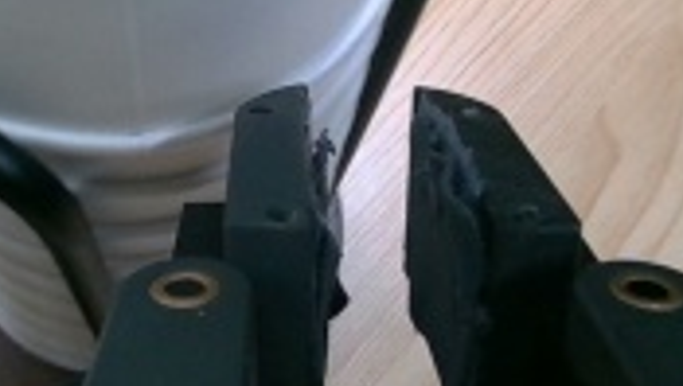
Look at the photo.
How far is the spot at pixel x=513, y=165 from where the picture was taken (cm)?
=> The spot at pixel x=513, y=165 appears at a camera distance of 8.7 cm.
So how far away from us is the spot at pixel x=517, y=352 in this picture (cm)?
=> The estimated depth of the spot at pixel x=517, y=352 from the camera is 8.2 cm.
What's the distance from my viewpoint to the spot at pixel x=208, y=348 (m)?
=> The range from the camera to the spot at pixel x=208, y=348 is 0.064 m.
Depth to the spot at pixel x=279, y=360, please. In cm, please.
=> In camera coordinates, the spot at pixel x=279, y=360 has a depth of 8.0 cm.
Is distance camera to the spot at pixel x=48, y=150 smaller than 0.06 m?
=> no
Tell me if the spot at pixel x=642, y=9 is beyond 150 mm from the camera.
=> yes
